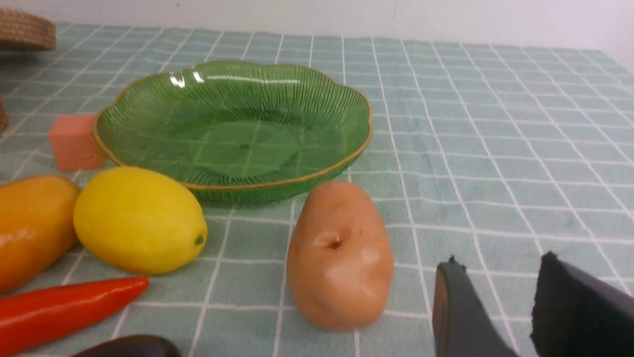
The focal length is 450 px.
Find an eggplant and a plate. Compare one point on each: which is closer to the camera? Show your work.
Eggplant: pixel (146, 341), depth ~ 23.0 cm
Plate: pixel (249, 129), depth ~ 47.5 cm
Depths: 23.0 < 47.5
Answer: eggplant
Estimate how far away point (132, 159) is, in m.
0.401
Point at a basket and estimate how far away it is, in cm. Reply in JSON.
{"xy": [27, 31], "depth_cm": 50.5}
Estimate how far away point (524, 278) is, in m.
0.320
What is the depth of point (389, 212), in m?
0.373
